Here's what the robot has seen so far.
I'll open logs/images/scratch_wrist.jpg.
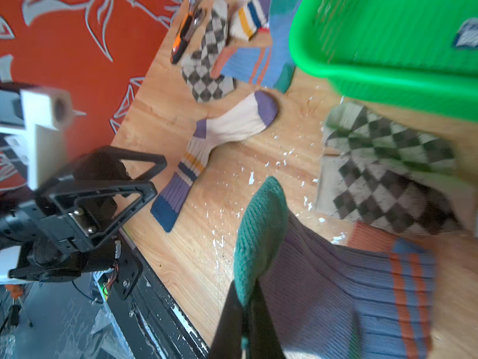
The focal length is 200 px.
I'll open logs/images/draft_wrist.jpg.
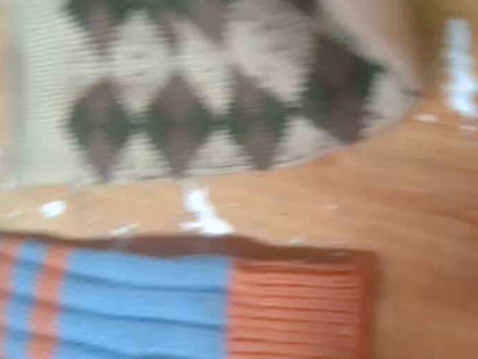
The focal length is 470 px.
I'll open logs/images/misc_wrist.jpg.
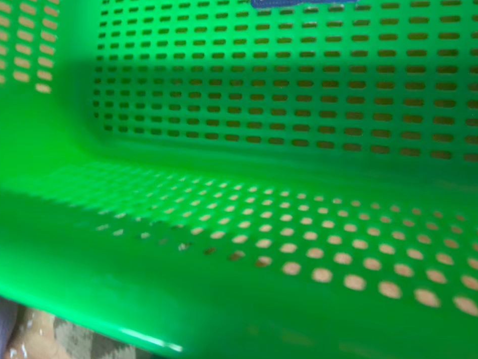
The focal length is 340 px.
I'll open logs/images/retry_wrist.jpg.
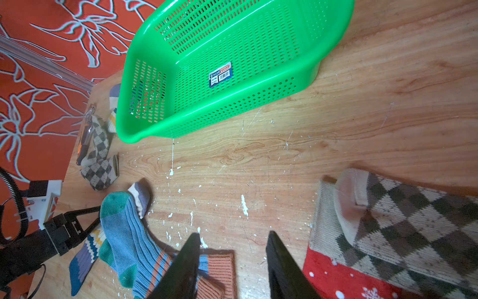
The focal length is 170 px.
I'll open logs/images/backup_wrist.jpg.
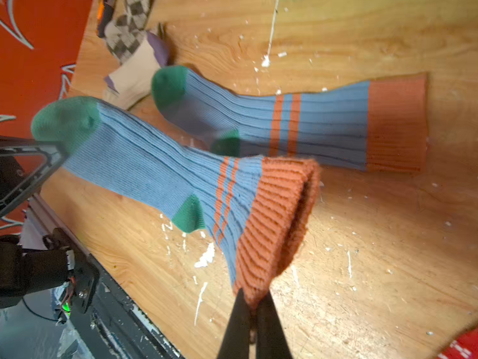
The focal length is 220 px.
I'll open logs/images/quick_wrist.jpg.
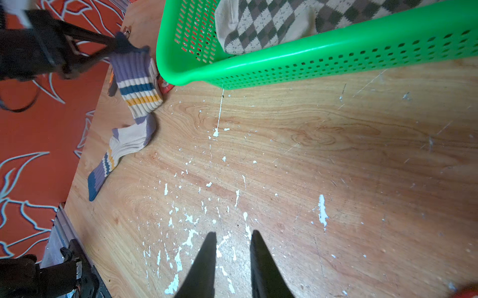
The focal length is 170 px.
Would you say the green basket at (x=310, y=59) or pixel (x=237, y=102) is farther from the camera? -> pixel (x=237, y=102)
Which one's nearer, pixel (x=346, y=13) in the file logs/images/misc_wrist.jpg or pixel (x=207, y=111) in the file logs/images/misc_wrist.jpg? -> pixel (x=346, y=13) in the file logs/images/misc_wrist.jpg
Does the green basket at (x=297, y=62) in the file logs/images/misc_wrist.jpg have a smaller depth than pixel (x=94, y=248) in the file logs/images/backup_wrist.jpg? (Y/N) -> Y
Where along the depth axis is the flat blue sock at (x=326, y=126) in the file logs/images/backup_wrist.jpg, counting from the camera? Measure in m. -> 0.203 m
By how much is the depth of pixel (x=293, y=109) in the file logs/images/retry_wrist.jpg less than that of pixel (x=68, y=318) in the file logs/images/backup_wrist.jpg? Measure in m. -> 0.178 m
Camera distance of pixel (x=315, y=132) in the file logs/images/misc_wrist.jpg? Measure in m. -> 0.158 m
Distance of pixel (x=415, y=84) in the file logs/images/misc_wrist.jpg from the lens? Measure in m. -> 0.140 m
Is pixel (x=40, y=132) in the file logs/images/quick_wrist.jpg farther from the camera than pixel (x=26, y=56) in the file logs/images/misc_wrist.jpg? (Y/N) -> Y
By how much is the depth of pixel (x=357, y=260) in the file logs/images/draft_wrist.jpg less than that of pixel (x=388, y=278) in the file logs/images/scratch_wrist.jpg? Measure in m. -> 0.058 m
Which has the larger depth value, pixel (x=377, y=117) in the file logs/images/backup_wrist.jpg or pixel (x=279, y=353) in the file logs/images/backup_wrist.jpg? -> pixel (x=377, y=117) in the file logs/images/backup_wrist.jpg
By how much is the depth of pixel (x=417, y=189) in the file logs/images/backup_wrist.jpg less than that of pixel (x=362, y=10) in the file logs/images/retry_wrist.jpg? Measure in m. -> 0.080 m
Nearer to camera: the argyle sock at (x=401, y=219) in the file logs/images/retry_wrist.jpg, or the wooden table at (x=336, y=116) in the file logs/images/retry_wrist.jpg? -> the argyle sock
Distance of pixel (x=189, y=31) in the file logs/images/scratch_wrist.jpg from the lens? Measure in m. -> 0.520 m
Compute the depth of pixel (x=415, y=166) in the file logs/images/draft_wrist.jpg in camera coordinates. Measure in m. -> 0.135 m
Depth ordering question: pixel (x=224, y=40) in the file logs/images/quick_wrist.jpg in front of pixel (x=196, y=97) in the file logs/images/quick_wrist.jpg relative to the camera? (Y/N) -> Y
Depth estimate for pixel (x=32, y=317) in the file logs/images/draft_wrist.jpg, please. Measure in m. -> 0.172 m
